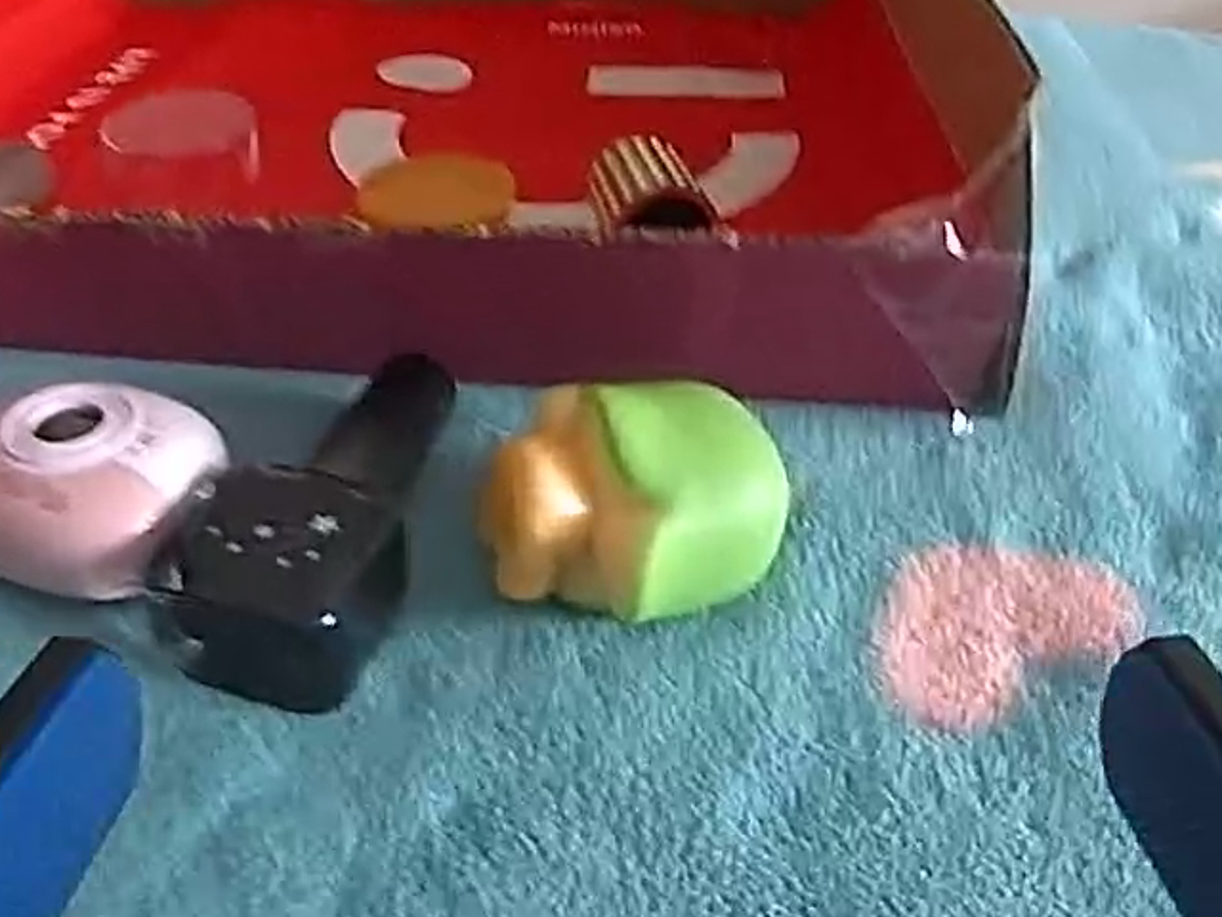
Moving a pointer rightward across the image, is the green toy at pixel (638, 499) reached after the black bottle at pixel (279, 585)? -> Yes.
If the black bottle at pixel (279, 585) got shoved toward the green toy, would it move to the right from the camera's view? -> Yes.
